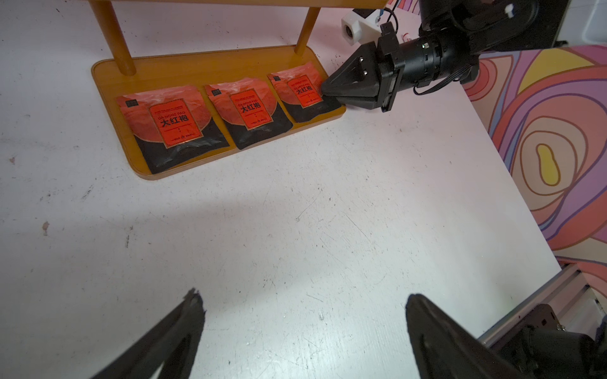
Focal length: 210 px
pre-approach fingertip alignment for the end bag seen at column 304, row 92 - Left by 0 cm, up by 6 cm.
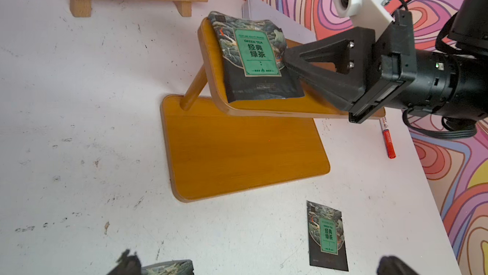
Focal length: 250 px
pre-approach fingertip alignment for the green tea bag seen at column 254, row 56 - Left by 0 cm, up by 4 cm.
